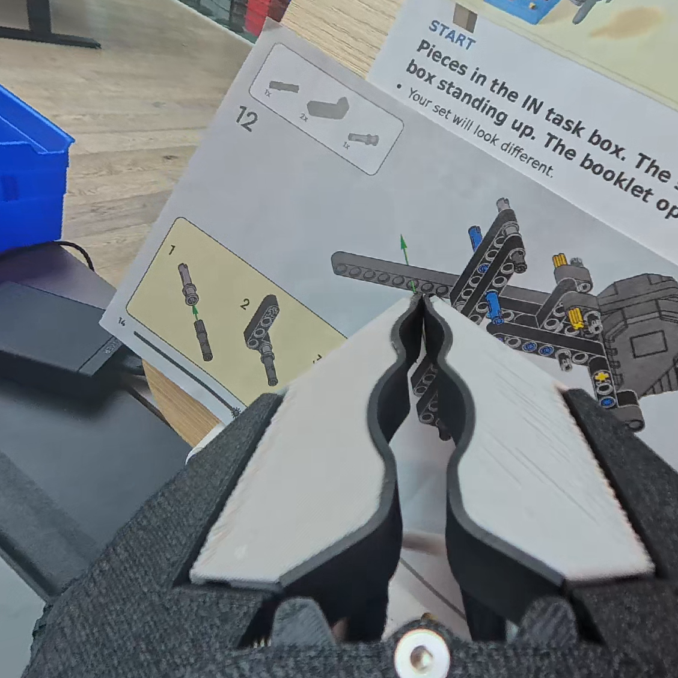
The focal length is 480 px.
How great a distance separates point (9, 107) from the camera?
49.7cm

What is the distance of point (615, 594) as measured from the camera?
5.6cm

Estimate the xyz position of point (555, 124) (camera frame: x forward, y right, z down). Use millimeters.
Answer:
(133, 64, -63)

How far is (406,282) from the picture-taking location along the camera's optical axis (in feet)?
0.503

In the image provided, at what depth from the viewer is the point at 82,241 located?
5.567 ft

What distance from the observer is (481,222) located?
0.142m

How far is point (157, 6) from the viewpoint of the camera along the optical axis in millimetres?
4373

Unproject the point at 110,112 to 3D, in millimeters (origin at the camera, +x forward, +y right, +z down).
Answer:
(2498, -1004, -1047)

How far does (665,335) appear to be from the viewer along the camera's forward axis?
0.117 m

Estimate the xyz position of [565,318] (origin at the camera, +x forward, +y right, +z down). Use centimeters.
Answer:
(13.0, 6.6, -0.6)

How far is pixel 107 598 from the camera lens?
0.220 feet

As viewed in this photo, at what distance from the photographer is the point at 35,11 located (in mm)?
2826
